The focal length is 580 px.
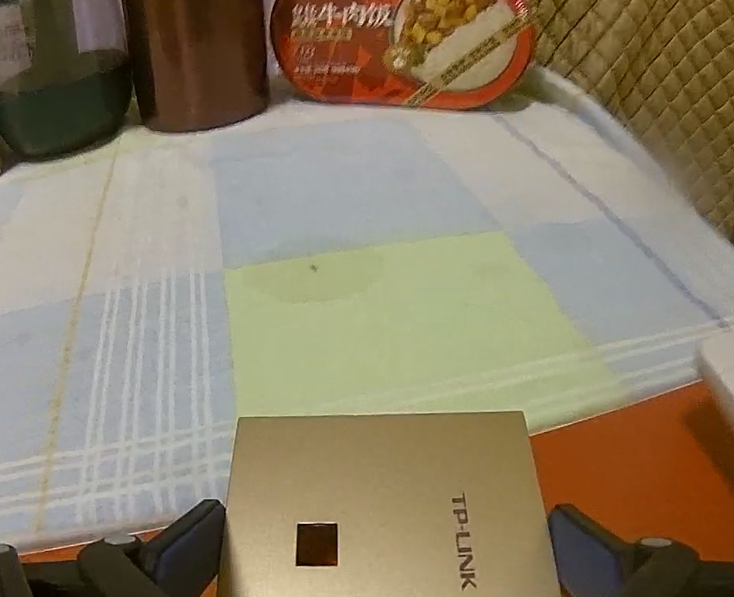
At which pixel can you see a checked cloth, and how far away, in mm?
(325, 280), 270 mm

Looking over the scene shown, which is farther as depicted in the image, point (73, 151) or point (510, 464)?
point (73, 151)

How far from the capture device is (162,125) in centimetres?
42.5

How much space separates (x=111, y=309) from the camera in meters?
0.257

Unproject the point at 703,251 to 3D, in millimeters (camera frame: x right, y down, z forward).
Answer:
(193, -32, 295)

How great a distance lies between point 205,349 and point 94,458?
66 mm

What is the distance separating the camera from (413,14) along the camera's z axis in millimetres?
417

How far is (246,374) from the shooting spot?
0.733 ft

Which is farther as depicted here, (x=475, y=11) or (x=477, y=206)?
(x=475, y=11)

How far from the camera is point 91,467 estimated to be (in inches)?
7.36

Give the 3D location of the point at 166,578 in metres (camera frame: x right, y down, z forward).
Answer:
(-0.041, 0.054, 0.100)

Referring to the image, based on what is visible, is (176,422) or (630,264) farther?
(630,264)

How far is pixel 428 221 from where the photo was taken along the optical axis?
0.311 meters

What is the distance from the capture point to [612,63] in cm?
53.2

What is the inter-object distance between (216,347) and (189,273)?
0.190ft

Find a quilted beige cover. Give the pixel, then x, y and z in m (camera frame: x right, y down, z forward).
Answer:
(638, 54), at (0.289, -0.273, 0.544)

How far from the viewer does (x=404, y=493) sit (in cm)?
14.4

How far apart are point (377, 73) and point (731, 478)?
1.251 feet

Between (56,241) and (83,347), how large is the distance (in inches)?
4.20
